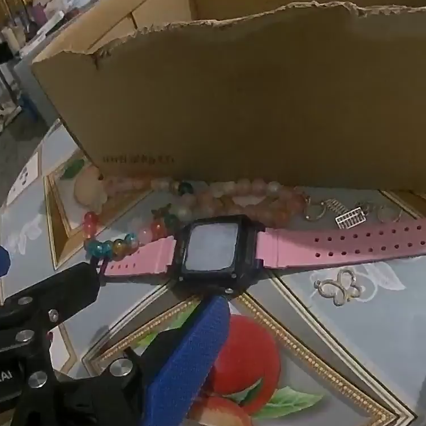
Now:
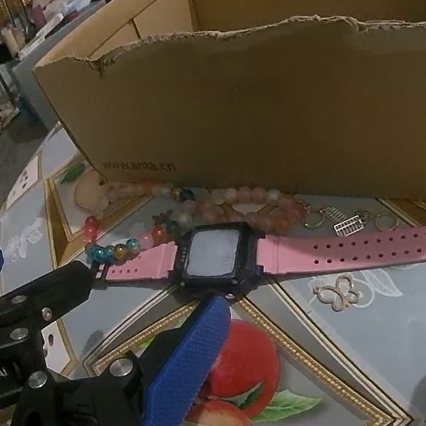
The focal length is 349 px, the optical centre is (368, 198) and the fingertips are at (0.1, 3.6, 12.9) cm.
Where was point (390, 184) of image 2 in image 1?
[392, 175]
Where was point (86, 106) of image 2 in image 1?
[83, 100]
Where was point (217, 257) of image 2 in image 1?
[216, 251]
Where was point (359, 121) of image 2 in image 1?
[362, 105]
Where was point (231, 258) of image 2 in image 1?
[230, 251]
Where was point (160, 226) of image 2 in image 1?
[158, 220]
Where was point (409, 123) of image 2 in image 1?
[414, 107]
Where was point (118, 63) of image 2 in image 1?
[114, 54]
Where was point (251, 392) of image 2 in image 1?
[251, 389]
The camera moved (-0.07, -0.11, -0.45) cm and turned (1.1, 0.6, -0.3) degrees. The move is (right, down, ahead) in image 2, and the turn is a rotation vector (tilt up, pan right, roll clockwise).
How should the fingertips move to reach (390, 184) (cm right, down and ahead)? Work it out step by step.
Same point in image 1: (392, 175)
Lens distortion: small
Corrected for the turn = (392, 175) rotated by (-1.1, -0.6, 0.3) degrees = (388, 182)
Parallax in x = 388 - 390 = -2 px, too small to triangulate
Depth by eye: about 19.2 cm
Right of the camera = (x - centre x) * depth / focal length = (390 - 368) * 19.2 / 349 = 1.2 cm
Down from the camera = (y - centre y) * depth / focal length = (184 - 198) * 19.2 / 349 = -0.8 cm
Offset = (right, down, depth) - fingertips = (1.2, -0.8, 19.2) - (0.1, 3.6, 12.9) = (1.1, -4.4, 6.3) cm
Between the fingers? no
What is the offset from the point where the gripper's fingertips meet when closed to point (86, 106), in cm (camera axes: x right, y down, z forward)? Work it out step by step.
Same point in image 1: (83, 100)
Lens distortion: too large to triangulate
Depth by eye: about 15.8 cm
Right of the camera: about -17.5 cm
Down from the camera: about -5.7 cm
Offset = (right, down, depth) - fingertips = (-17.5, -5.7, 15.8) - (0.1, 3.6, 12.9) = (-17.6, -9.3, 2.9) cm
Between the fingers? no
